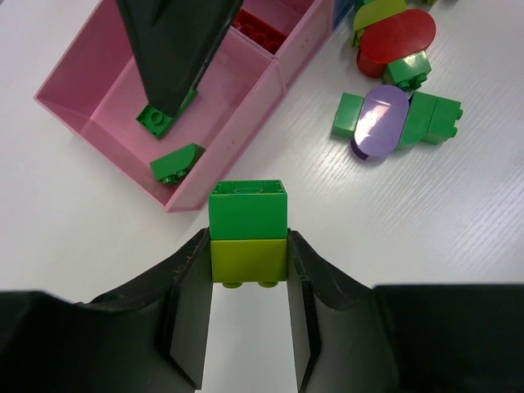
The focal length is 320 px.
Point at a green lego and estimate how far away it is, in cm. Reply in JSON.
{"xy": [248, 209], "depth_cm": 12.8}
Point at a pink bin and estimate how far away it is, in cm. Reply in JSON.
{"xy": [93, 90], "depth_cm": 33.2}
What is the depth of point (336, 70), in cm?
31.2
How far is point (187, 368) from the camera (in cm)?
9.1
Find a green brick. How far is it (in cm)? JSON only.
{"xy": [348, 112], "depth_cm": 27.9}
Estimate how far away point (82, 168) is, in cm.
35.4
